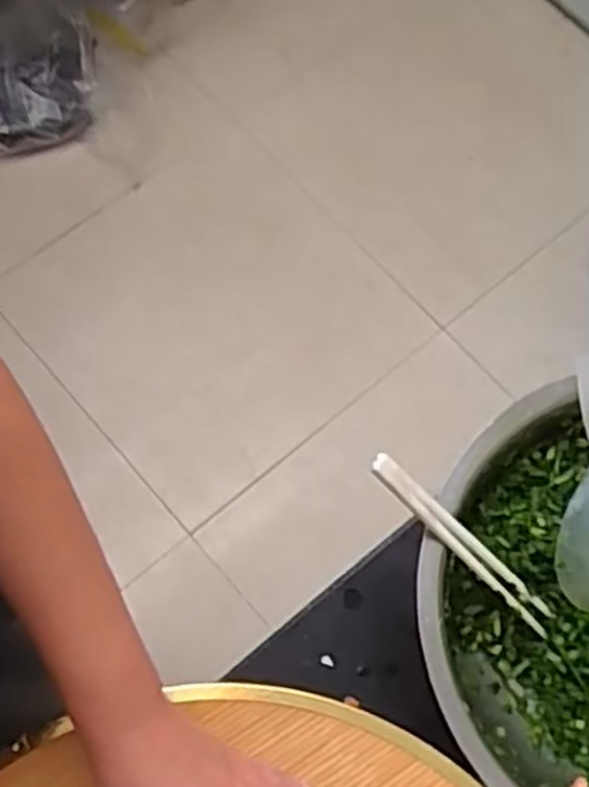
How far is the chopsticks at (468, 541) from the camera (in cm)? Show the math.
Edges: (372, 466), (545, 632)
Real size: about 16.1 cm
Size in the image = sqrt((545 - 372)^2 + (632 - 466)^2) = 240 px
Focal length: about 850 px
Depth = focal length * real size / size in the image = 850 * 16.1 / 240 = 57.0 cm
